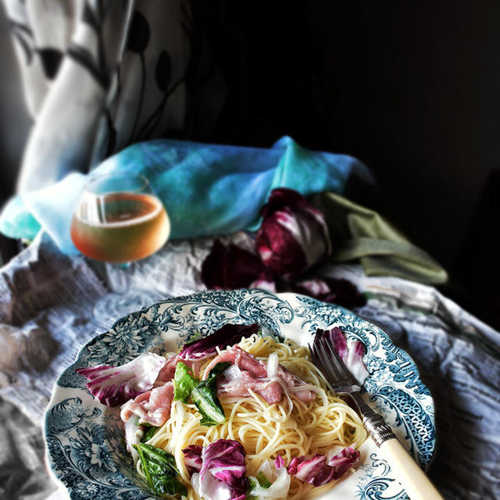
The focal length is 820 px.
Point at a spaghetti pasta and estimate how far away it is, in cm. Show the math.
Position in the image: (268, 420)
Edges: (148, 441), (351, 408)
Size in pixels = sqrt((351 - 148)^2 + (441 - 408)^2) = 206 px
Physical size ≈ 13.6 cm
Depth = focal length * physical size / size in pixels = 820 * 13.6 / 206 = 54.1 cm
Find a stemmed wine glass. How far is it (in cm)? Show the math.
Position in the image: (119, 234)
Edges: (118, 173), (123, 314)
Size in pixels = sqrt((123 - 118)^2 + (314 - 173)^2) = 141 px
Physical size ≈ 12.3 cm
Depth = focal length * physical size / size in pixels = 820 * 12.3 / 141 = 71.5 cm
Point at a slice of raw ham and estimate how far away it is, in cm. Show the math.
Position in the image: (255, 378)
Edges: (208, 365), (315, 394)
Size in pixels = sqrt((315 - 208)^2 + (394 - 365)^2) = 111 px
Physical size ≈ 7.4 cm
Depth = focal length * physical size / size in pixels = 820 * 7.4 / 111 = 54.7 cm
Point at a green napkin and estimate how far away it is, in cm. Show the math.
Position in the image: (374, 242)
Edges: (312, 200), (441, 283)
Size in pixels = sqrt((441 - 312)^2 + (283 - 200)^2) = 153 px
Physical size ≈ 15.2 cm
Depth = focal length * physical size / size in pixels = 820 * 15.2 / 153 = 81.5 cm
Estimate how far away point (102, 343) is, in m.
0.566
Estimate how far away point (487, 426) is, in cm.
62.2
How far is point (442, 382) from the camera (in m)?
0.657
